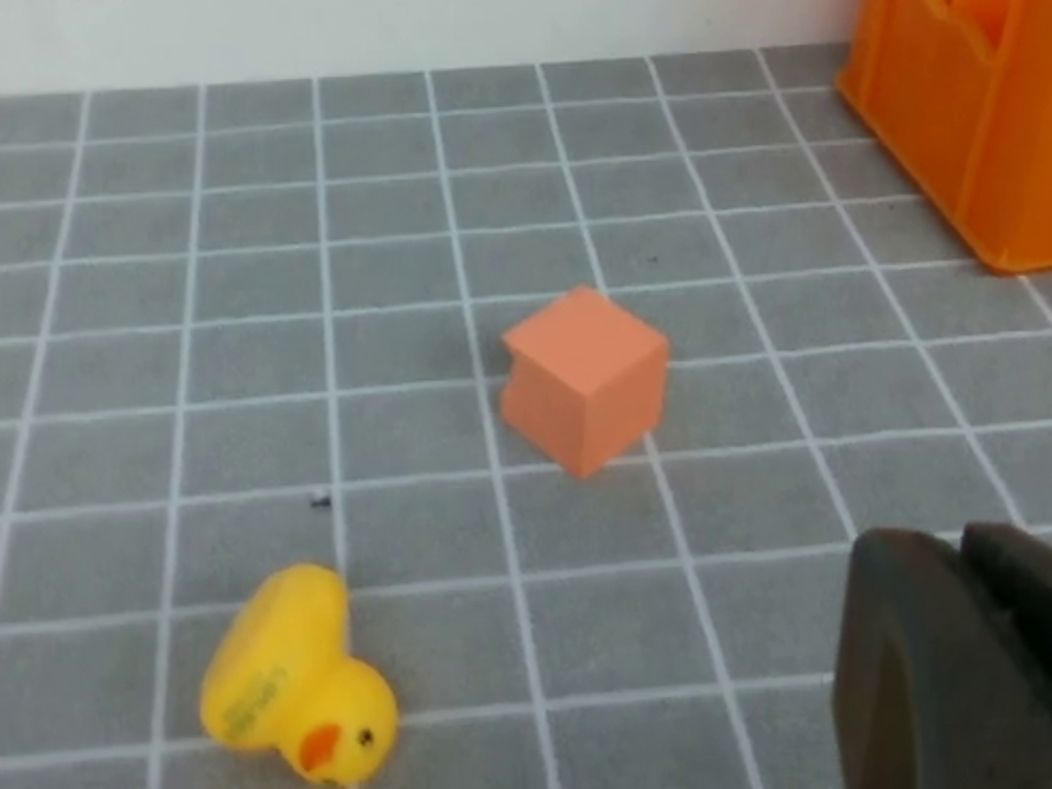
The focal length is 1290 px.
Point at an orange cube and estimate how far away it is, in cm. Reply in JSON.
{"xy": [586, 381], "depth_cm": 37.3}
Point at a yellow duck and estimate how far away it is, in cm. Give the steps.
Pixel: (283, 687)
Opposite edges: (225, 637), (396, 706)
Size in pixels = sqrt((396 - 225)^2 + (706 - 637)^2) = 184 px
Physical size: about 4.6 cm
Distance = focal length * physical size / size in pixels = 1290 * 4.6 / 184 = 32.2 cm
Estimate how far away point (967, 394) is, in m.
0.42
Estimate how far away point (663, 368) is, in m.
0.39
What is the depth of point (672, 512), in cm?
38.4
